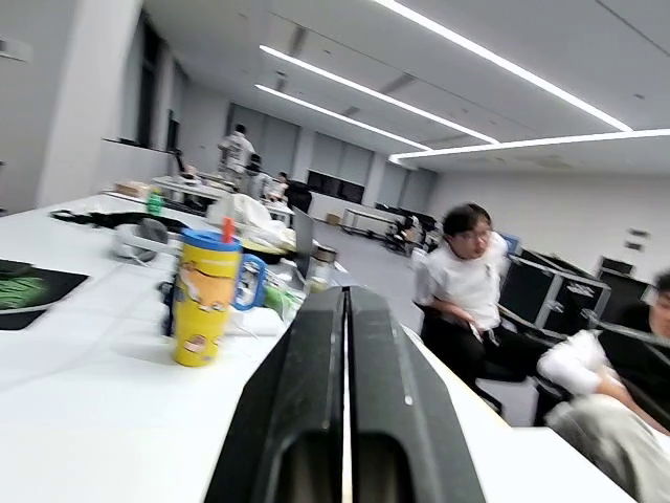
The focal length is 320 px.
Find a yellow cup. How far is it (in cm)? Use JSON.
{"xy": [206, 300], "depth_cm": 46.6}
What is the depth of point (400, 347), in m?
0.068
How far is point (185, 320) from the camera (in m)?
0.472
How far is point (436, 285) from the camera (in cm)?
151.3
